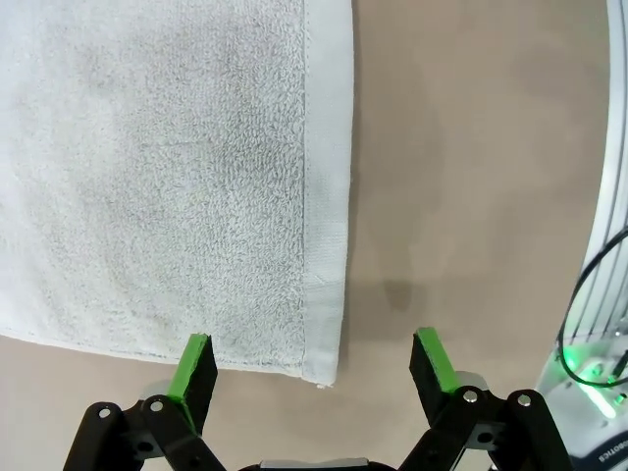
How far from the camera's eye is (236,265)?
149mm

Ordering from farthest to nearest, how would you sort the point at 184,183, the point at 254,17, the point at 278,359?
1. the point at 278,359
2. the point at 184,183
3. the point at 254,17

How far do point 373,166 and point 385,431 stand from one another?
0.500ft

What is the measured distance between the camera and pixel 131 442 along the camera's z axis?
0.282 feet

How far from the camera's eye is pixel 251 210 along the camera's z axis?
140mm

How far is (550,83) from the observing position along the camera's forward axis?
11.7 cm

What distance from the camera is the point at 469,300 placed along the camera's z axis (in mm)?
154

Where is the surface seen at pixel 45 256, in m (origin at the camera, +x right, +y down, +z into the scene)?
(-0.140, 0.008, 0.150)

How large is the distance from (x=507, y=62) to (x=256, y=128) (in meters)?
0.104

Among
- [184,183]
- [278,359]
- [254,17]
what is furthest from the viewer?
[278,359]

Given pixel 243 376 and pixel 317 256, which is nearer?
pixel 317 256

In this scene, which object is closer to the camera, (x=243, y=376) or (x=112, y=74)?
(x=112, y=74)

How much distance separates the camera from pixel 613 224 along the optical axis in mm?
283

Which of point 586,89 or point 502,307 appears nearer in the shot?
point 586,89

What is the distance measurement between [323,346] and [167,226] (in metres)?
0.090

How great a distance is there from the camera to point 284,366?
16.9 centimetres

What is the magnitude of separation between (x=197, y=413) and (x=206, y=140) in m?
0.100

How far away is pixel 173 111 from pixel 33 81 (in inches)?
3.17

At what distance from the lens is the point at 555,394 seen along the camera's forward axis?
1.113 ft

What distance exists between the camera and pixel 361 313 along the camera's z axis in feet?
0.514

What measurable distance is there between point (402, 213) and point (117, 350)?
163 millimetres

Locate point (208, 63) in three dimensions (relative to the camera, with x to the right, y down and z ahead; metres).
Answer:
(-0.039, -0.067, 0.119)

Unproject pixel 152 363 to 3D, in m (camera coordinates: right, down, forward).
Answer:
(-0.087, 0.066, 0.172)
